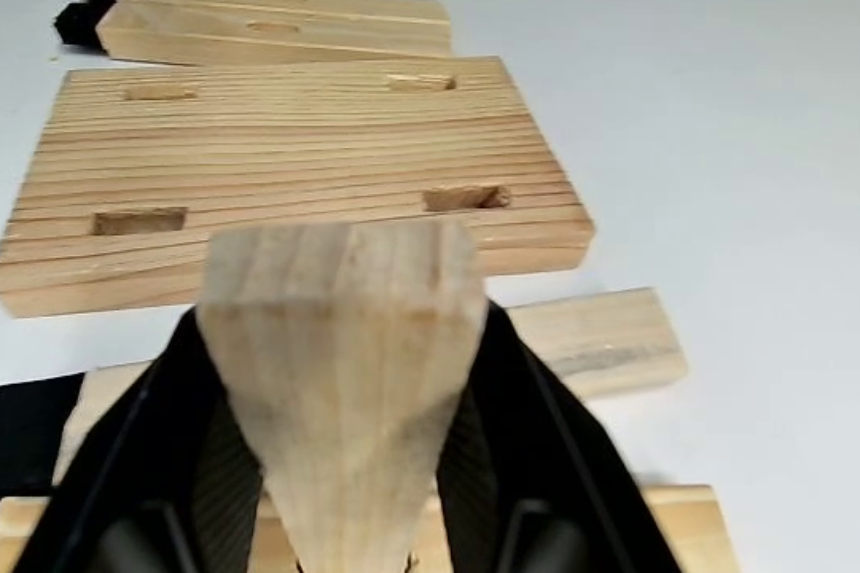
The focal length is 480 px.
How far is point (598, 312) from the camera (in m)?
0.17
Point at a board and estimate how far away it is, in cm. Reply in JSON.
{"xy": [153, 159], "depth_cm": 20.3}
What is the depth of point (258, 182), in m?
0.20
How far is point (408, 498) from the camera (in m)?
0.09
